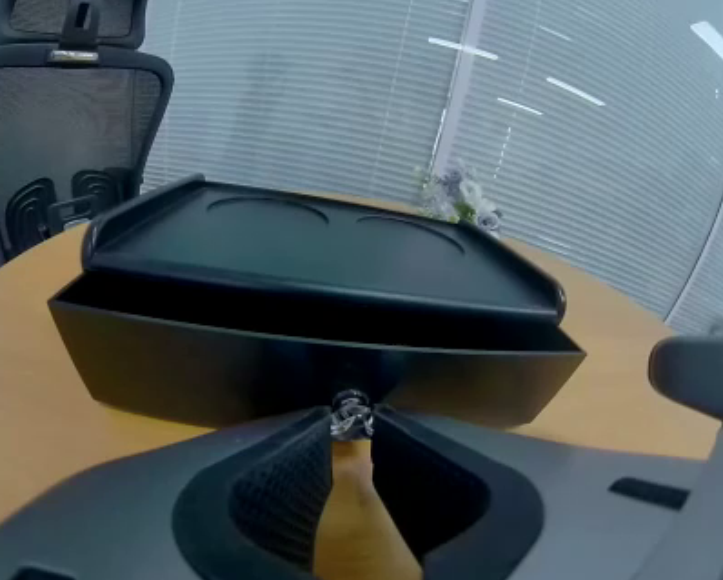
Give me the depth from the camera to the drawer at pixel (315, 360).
99 millimeters
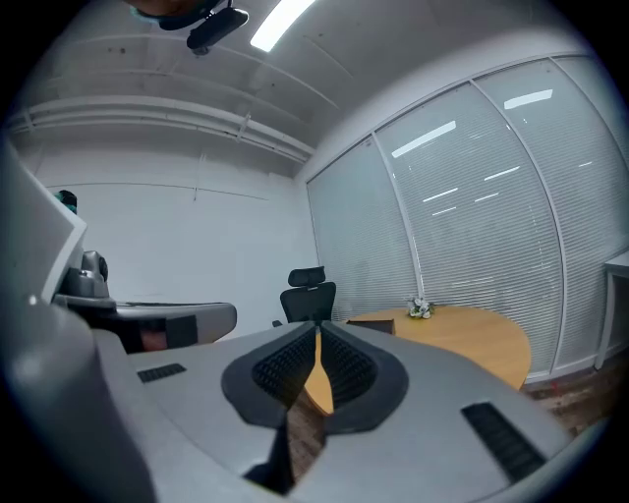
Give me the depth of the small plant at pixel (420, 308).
671 millimeters
